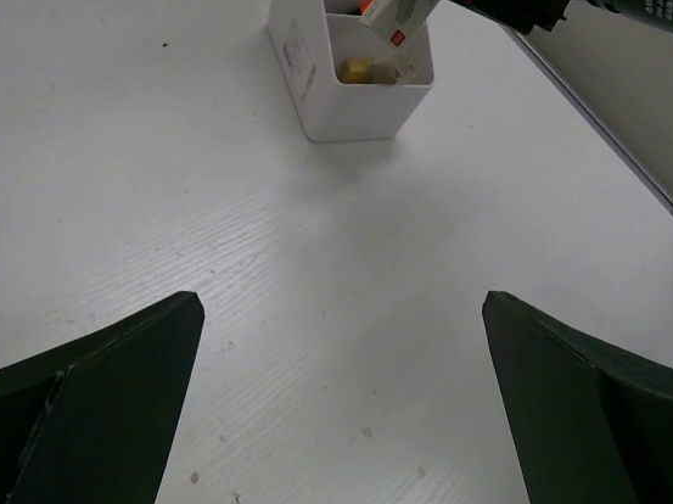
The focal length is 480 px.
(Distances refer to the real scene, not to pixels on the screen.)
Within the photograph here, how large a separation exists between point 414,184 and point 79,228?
0.864ft

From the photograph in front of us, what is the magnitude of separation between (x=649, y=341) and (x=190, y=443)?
1.370 feet

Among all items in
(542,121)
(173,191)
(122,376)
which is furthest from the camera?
(542,121)

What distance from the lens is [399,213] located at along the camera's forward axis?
402mm

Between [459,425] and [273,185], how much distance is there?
8.88 inches

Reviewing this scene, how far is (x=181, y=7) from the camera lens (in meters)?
0.420

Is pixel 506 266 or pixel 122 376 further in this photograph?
pixel 506 266

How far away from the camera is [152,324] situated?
0.391 feet

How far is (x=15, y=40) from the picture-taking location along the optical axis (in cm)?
35.1

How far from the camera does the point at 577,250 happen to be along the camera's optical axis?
46.1 centimetres

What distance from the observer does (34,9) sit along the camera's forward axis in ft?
1.210

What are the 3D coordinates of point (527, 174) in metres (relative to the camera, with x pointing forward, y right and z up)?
(0.484, 0.198, 0.080)

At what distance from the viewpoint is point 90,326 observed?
28.6 centimetres

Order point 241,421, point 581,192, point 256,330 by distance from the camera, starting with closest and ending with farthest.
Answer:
point 241,421, point 256,330, point 581,192

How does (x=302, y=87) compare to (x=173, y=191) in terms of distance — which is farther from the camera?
(x=302, y=87)

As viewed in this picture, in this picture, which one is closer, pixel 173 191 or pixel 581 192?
pixel 173 191

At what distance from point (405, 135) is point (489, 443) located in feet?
0.901

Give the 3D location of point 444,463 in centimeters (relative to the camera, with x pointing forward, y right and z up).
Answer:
(32.1, 7.4, -14.4)

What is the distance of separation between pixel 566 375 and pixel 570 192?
18.18 inches

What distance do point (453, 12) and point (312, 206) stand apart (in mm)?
357

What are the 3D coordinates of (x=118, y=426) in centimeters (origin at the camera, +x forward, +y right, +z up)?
(10.3, -4.6, -3.7)

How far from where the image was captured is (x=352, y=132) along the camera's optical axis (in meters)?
0.405

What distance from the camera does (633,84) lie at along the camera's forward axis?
1.904 feet
